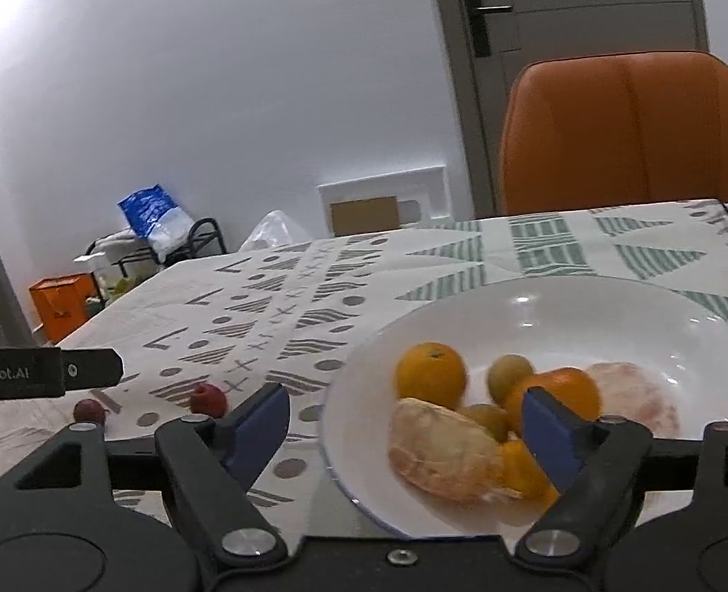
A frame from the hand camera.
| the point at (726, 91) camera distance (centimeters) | 62.6 |
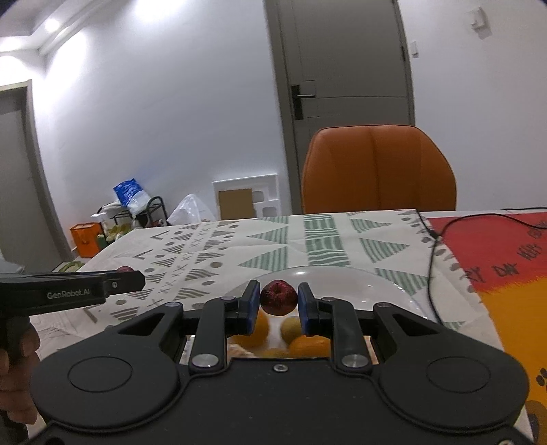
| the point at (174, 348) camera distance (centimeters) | 7.3 |
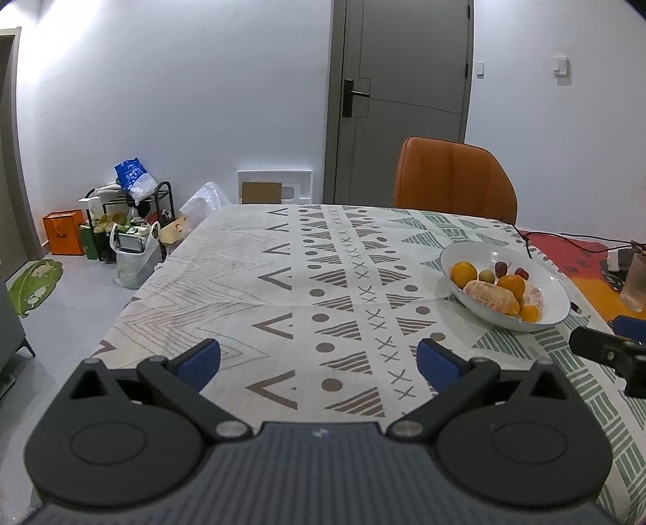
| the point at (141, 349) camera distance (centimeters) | 26.9 |
